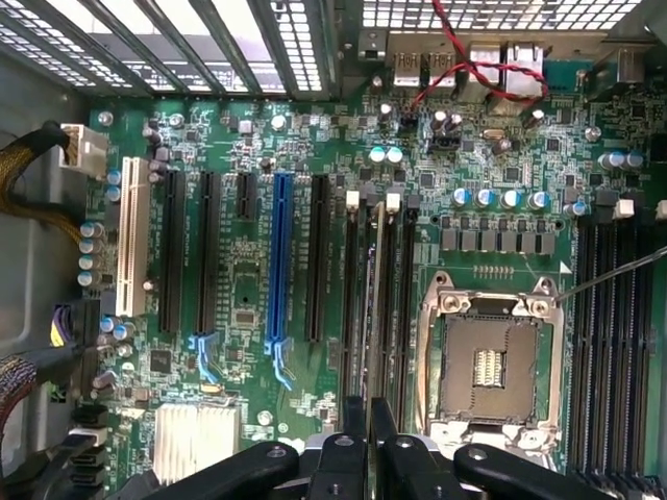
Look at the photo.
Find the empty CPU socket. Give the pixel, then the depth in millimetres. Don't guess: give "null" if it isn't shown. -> 491,365, 222 mm
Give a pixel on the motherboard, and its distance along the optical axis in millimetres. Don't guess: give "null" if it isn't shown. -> 249,282, 231 mm
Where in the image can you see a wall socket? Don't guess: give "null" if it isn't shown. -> null
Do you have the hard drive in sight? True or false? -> false
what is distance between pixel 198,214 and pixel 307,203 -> About 62 mm apart.
